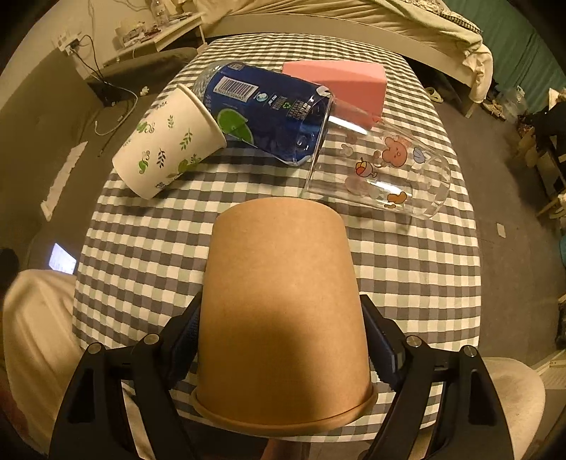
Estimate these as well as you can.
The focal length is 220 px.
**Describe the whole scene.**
A black gripper holds a plain brown paper cup over a table with a black and white checked cloth. A leaf-print paper cup, a blue can, a clear glass with cartoon pictures and a pink block-like object are together at the far side of the table. Furniture and a cluttered floor are visible around the table.

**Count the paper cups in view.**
Two

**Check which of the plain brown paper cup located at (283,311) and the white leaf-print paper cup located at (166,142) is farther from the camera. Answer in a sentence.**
Out of the plain brown paper cup located at (283,311) and the white leaf-print paper cup located at (166,142), the one further from the camera is the white leaf-print paper cup.

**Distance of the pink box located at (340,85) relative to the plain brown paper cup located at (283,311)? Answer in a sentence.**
The plain brown paper cup located at (283,311) and the pink box located at (340,85) are 181 mm apart.

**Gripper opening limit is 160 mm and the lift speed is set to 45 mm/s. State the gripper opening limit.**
160 mm

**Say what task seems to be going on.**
Handling a brown paper cup

